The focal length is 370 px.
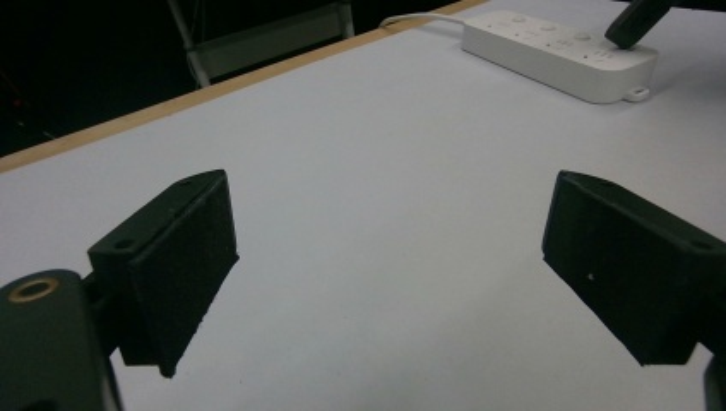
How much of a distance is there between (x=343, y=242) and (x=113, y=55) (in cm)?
159.3

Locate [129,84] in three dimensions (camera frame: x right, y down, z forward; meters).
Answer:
(-0.929, -0.481, 1.465)

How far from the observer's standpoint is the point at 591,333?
0.176 metres

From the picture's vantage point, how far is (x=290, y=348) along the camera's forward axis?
18.9 cm

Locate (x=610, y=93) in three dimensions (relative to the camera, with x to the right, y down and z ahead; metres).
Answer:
(0.215, -0.098, 0.320)

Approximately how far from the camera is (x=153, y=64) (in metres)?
1.436

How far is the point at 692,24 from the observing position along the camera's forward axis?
0.441 meters

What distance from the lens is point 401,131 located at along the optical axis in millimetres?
335

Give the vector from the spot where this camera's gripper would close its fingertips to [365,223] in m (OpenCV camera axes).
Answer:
(-0.008, 0.010, 0.139)

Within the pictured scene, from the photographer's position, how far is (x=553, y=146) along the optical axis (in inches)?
11.41

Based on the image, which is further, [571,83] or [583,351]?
[571,83]

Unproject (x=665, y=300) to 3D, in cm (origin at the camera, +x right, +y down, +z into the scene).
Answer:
(5.6, 1.8, 6.9)

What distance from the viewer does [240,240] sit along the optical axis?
0.830 feet

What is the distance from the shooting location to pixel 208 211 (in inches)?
3.40

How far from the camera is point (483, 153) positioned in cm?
29.5

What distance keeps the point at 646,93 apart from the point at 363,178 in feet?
0.843

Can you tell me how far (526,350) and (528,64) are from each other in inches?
12.08

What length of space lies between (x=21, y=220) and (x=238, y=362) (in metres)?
0.256

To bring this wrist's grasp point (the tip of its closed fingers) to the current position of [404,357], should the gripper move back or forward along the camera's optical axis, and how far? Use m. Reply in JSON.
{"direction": "forward", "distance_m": 0.067}

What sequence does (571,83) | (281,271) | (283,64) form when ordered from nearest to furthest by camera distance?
(281,271) < (571,83) < (283,64)

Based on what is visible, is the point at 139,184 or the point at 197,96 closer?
the point at 139,184

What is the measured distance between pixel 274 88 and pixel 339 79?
3.13 inches

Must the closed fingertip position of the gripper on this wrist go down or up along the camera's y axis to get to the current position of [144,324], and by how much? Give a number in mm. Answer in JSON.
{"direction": "down", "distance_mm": 20}

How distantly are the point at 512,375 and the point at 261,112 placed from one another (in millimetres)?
345

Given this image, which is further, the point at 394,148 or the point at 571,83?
the point at 571,83

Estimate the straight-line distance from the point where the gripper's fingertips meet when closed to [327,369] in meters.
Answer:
0.105

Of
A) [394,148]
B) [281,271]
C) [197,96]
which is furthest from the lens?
[197,96]
